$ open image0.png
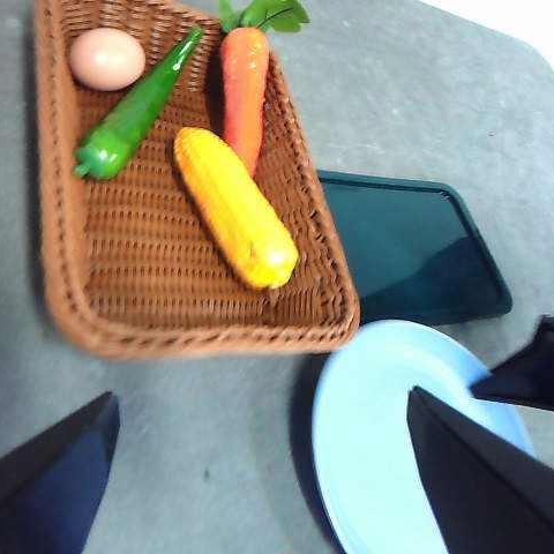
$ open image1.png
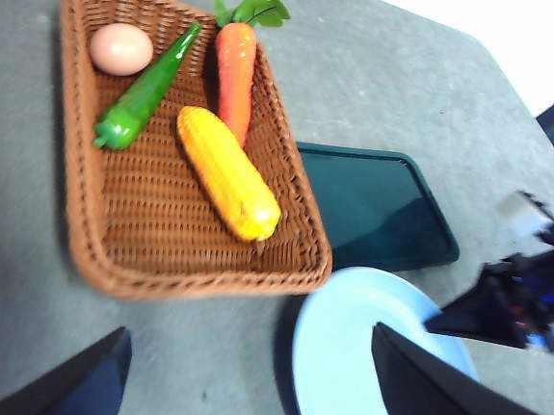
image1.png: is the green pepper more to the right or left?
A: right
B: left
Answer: B
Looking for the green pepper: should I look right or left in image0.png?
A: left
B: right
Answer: A
